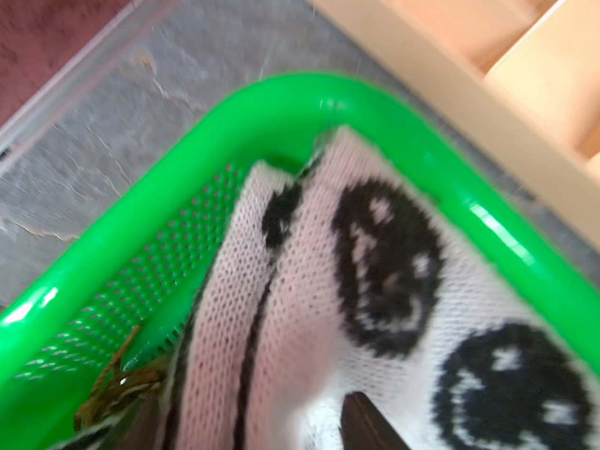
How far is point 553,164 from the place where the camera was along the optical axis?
237mm

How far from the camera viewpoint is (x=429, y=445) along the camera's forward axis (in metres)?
0.146

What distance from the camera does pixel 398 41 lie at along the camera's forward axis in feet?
0.769

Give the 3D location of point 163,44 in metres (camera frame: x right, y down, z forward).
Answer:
(-0.106, -0.130, 0.233)

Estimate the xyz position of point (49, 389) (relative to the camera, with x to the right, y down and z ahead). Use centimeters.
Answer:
(-12.8, 7.9, 14.5)

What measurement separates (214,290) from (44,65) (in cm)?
27.6

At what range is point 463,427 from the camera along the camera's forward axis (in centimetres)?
14.8

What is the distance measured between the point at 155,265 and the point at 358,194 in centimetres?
10.2

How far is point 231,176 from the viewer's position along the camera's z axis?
0.151 m

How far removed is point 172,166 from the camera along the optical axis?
0.414 ft

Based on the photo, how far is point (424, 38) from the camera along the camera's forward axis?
22.1 cm

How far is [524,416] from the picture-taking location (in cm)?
14.7

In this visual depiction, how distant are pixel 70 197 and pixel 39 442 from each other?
141 millimetres

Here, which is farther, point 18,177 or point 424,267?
point 18,177

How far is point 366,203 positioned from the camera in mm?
142

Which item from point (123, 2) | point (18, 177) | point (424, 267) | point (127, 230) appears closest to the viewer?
point (127, 230)

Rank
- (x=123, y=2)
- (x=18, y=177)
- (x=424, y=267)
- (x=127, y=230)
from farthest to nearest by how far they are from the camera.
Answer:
1. (x=123, y=2)
2. (x=18, y=177)
3. (x=424, y=267)
4. (x=127, y=230)

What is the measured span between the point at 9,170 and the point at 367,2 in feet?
0.888

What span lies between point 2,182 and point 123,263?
0.514 feet

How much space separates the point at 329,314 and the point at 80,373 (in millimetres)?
146

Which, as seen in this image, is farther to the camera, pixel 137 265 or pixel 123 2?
pixel 123 2

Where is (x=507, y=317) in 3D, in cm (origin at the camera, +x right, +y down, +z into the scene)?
(8.6, 3.7, 15.0)
